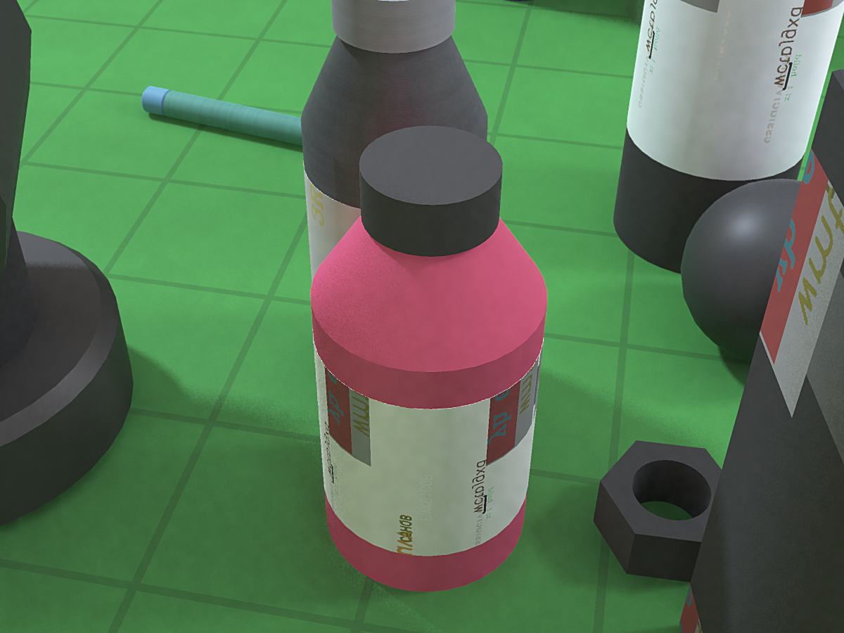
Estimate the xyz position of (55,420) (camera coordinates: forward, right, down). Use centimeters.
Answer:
(29.1, -9.5, 2.7)

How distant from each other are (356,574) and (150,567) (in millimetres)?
54

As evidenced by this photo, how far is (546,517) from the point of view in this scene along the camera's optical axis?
1.000 feet

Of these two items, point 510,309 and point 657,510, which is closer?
point 510,309

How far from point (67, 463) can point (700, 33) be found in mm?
219

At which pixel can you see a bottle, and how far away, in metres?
(427,365), 0.235 metres

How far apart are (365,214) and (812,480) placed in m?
0.103

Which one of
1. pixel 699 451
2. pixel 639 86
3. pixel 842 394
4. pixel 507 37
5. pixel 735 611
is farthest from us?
pixel 507 37

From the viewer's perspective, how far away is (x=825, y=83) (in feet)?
1.600

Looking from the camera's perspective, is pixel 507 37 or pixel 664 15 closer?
pixel 664 15

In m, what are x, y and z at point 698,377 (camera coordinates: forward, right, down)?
(0.347, 0.086, 0.019)

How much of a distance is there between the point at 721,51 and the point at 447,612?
0.593 feet

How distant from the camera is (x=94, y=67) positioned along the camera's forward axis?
49.2 cm

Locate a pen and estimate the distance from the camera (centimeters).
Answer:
[223, 114], 44.7 centimeters

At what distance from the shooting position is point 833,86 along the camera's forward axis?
0.585ft

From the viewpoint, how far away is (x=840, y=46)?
0.513 meters

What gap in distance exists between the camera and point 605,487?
29.1 centimetres

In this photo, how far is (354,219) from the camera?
11.20 inches

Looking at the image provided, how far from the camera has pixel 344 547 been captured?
29.0 centimetres
